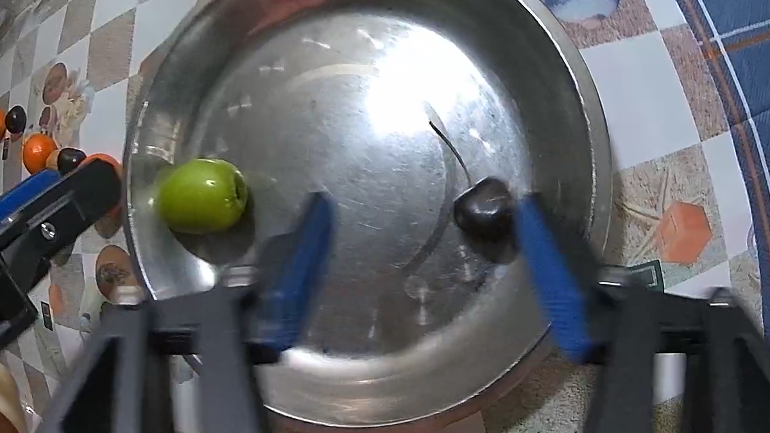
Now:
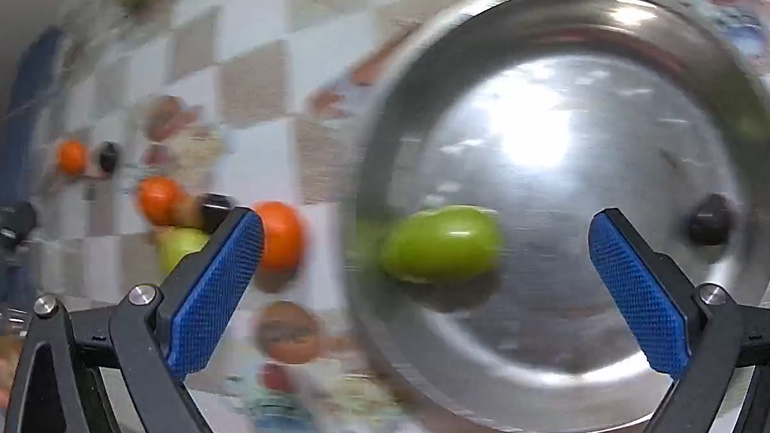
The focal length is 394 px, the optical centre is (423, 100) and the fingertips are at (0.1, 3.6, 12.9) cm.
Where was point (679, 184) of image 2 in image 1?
[455, 164]
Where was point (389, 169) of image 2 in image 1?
[172, 126]
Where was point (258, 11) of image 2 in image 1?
out of view
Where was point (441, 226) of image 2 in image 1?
[190, 177]
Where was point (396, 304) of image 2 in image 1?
[171, 253]
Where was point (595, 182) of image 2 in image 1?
[357, 153]
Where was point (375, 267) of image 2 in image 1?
[154, 215]
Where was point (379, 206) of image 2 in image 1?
[161, 160]
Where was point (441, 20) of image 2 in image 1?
out of view
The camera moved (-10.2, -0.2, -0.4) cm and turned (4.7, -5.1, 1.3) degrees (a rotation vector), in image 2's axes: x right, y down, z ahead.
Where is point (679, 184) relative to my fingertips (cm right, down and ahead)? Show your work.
In image 1: (455, 164)
Lens distortion: too large to triangulate
Depth ≈ 17.1 cm
Right of the camera ≈ 13.4 cm
Down from the camera ≈ 4.4 cm
Offset = (right, down, depth) - fingertips = (13.4, 4.4, 17.1) - (0.1, 3.6, 12.9) = (13.3, 0.8, 4.2) cm
Would the fingertips close on that exact spot? no
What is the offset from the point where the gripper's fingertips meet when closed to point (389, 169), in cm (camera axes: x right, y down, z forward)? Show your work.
In image 1: (172, 126)
Lens distortion: too large to triangulate
Depth ≈ 19.9 cm
Right of the camera = (x - centre x) × depth / focal length = (389 - 423) × 19.9 / 394 = -1.7 cm
Down from the camera = (y - centre y) × depth / focal length = (169 - 100) × 19.9 / 394 = 3.5 cm
Offset = (right, down, depth) - fingertips = (-1.7, 3.5, 19.9) - (0.1, 3.6, 12.9) = (-1.8, -0.1, 7.0) cm
Would the fingertips close on that exact spot? no
